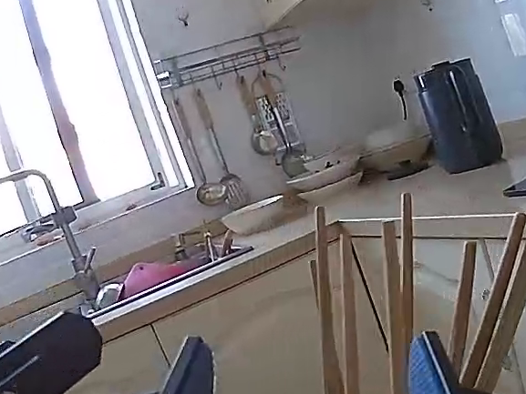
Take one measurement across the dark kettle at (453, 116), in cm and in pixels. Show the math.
Actual size ~ 13.6 cm
Endpoints: (428, 124), (488, 106)
Size in pixels = sqrt((488 - 428)**2 + (124 - 106)**2) = 63 px
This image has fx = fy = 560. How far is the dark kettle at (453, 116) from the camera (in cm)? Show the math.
Distance from the camera = focal length * actual size / size in pixels = 560 * 13.6 / 63 = 120.9 cm
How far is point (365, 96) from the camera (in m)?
1.839
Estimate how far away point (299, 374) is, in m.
1.105
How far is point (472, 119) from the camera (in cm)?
113.5
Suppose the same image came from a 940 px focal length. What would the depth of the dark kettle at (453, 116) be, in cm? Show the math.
Distance from the camera = focal length * actual size / size in pixels = 940 * 13.6 / 63 = 202.9 cm
